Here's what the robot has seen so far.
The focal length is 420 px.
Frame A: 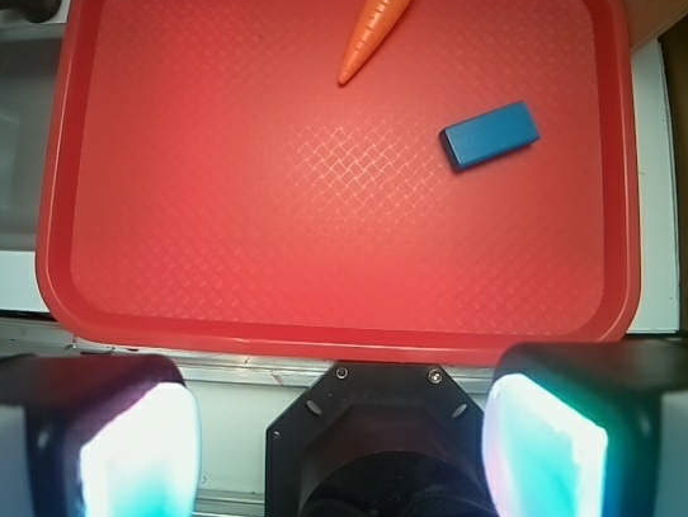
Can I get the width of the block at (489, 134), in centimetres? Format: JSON {"answer_cm": 3.1}
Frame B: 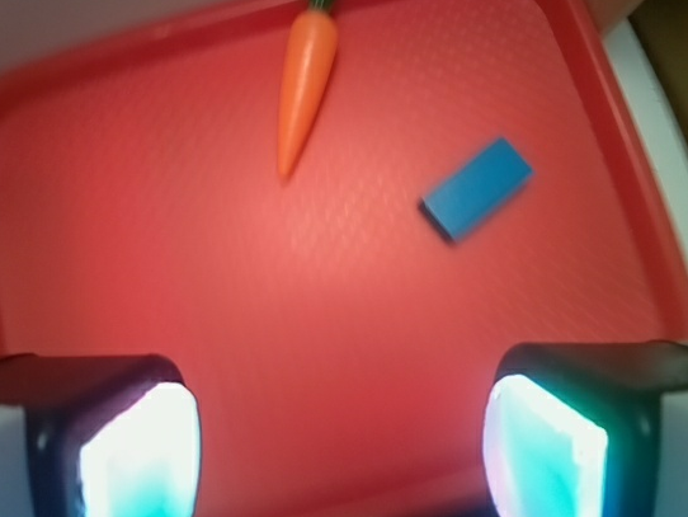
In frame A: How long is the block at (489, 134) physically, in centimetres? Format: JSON {"answer_cm": 7.0}
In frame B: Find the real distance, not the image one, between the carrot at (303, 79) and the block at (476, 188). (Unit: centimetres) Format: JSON {"answer_cm": 12.3}
